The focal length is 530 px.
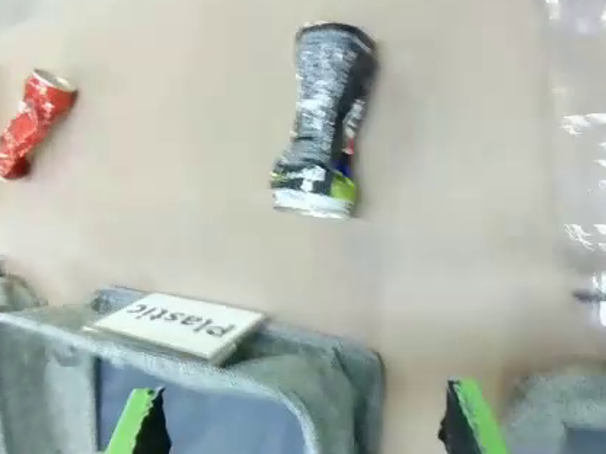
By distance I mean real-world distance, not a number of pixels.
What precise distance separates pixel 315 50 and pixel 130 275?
257 millimetres

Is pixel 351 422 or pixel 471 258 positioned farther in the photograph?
pixel 471 258

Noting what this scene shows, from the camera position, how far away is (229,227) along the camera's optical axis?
1.349 ft

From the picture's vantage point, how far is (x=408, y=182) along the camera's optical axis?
1.160ft

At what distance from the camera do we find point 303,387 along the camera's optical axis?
0.28 meters

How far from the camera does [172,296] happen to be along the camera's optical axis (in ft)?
1.39

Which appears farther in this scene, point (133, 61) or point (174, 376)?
point (133, 61)

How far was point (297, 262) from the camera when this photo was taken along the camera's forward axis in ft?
1.26

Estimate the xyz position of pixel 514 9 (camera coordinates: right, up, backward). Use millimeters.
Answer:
(151, 156, -331)

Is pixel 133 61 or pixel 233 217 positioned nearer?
pixel 233 217

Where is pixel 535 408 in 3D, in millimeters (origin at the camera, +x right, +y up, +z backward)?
(117, -90, -235)

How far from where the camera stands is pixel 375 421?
34.3 cm

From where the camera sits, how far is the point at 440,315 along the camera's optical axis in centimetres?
33.6

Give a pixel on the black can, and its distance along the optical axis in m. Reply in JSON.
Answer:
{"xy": [324, 121], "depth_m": 0.334}

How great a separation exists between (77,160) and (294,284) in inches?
10.71

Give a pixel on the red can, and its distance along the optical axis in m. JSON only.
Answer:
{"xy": [28, 124], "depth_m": 0.488}

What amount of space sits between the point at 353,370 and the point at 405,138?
164 millimetres

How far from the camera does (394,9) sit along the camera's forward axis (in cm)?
37.0

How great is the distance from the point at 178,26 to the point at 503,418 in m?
0.42
